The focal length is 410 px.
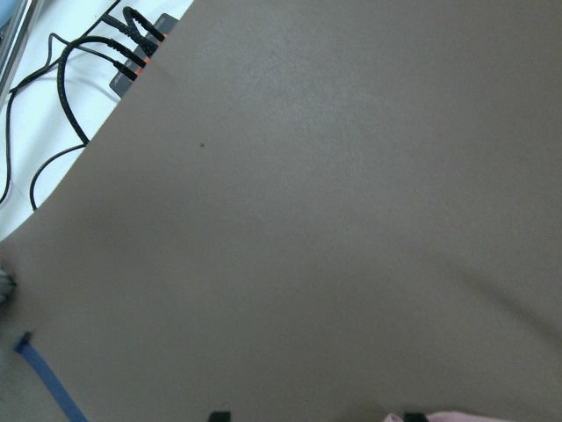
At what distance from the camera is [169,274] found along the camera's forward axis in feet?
0.85

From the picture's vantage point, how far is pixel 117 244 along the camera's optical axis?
0.28 m

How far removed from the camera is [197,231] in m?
0.26

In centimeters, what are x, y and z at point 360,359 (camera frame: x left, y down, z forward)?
(-4.1, 7.9, 21.5)

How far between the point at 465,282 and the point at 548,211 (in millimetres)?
54

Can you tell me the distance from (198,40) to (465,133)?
18.9 cm

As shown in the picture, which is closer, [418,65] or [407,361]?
[407,361]

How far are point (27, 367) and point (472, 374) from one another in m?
0.28

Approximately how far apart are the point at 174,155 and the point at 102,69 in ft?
0.72

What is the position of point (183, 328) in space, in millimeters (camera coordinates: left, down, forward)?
(60, 73, 249)

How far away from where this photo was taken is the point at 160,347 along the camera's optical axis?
251mm

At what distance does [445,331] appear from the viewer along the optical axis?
20.6cm

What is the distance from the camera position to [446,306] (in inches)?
8.19

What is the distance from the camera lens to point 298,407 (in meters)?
0.22

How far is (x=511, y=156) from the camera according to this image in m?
0.21

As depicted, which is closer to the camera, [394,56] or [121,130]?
[394,56]

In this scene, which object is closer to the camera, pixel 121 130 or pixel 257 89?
pixel 257 89

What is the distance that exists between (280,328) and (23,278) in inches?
7.66

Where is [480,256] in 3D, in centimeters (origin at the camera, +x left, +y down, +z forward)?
(-10.2, 2.4, 20.8)

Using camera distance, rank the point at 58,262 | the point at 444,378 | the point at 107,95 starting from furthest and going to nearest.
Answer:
1. the point at 107,95
2. the point at 58,262
3. the point at 444,378

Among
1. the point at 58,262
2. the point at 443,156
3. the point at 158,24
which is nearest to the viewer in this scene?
the point at 443,156

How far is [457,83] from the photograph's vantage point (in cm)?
22.8

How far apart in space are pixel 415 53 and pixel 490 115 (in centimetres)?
5.7
